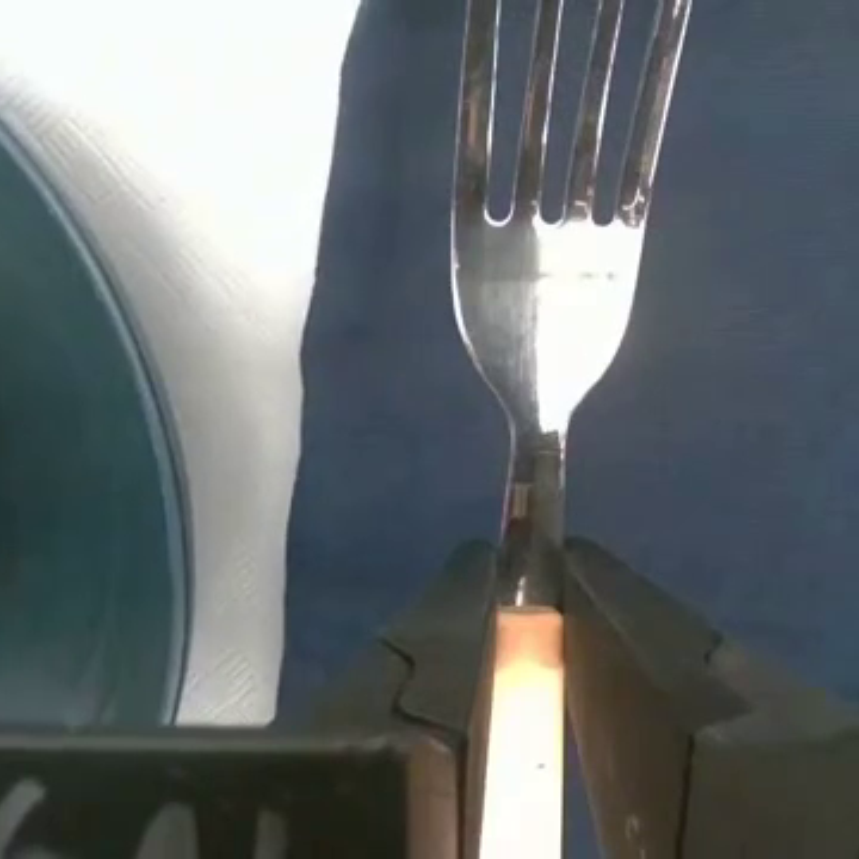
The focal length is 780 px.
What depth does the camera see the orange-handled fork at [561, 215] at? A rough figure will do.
About 11 cm.
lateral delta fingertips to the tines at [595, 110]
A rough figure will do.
1 cm to the right.
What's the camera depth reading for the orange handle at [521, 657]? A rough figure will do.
About 9 cm.
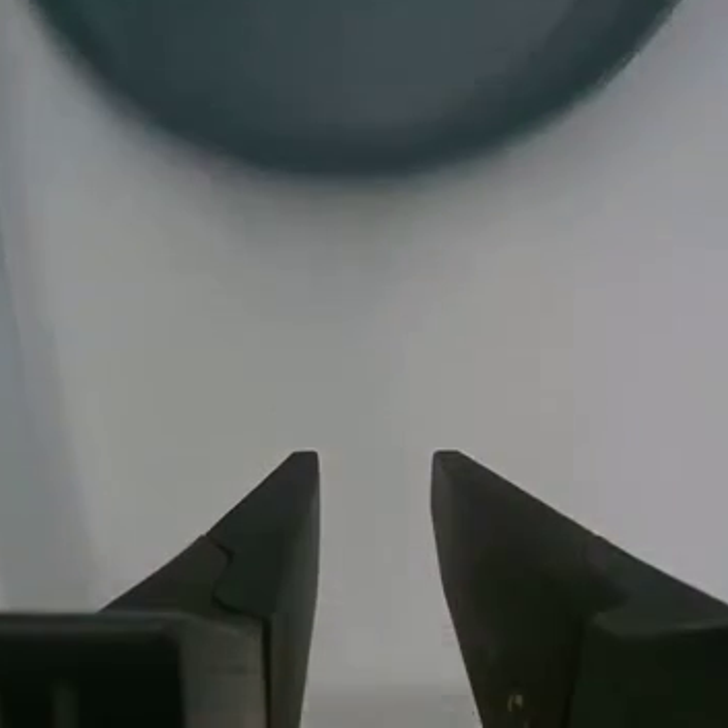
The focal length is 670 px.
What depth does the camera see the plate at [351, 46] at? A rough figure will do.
About 19 cm.
